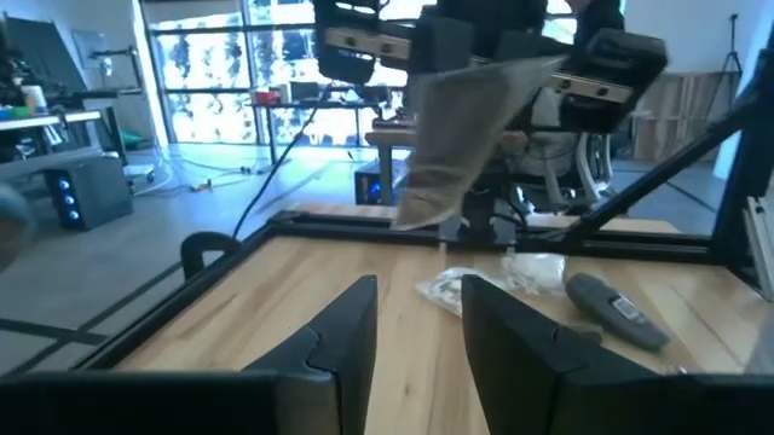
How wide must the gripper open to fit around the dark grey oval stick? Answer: 0.041 meters
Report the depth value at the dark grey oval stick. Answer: 0.438 meters
